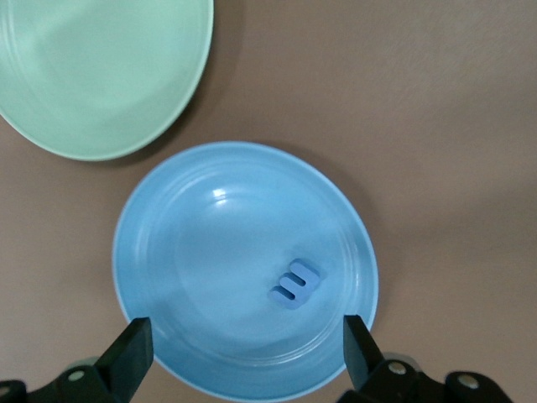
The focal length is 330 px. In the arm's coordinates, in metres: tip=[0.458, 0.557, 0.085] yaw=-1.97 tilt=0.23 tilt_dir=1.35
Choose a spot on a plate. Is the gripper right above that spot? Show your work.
Plate: at (230, 222)
Going straight down, the gripper lands at: (280, 265)
Error right in the picture ≈ -0.038 m
Error up in the picture ≈ 0.032 m
Picture right, in the arm's axes = (cos(yaw), sin(yaw)) = (cos(-1.97), sin(-1.97)) = (-0.389, -0.921)
Picture up, in the arm's axes = (-sin(yaw), cos(yaw)) = (0.921, -0.389)
Move = error right · picture right + error up · picture up = -0.038 · (-0.389, -0.921) + 0.032 · (0.921, -0.389) = (0.044, 0.023) m
New position = tip + move = (0.458, 0.557) + (0.044, 0.023) = (0.502, 0.580) m
Length of the move = √(0.044² + 0.023²) = 0.050 m
Lined up (within 0.02 m)? 0.050 ≥ 0.02, so no
